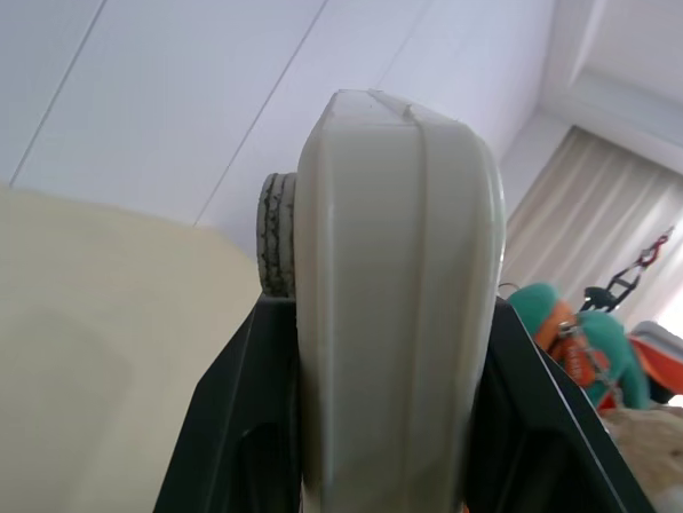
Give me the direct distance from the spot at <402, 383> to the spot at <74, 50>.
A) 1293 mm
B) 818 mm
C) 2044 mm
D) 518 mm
D) 518 mm
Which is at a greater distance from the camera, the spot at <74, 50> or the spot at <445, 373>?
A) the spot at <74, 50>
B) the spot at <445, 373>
A) the spot at <74, 50>
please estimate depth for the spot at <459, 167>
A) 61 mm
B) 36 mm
A) 61 mm
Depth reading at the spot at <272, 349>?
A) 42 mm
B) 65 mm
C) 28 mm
B) 65 mm
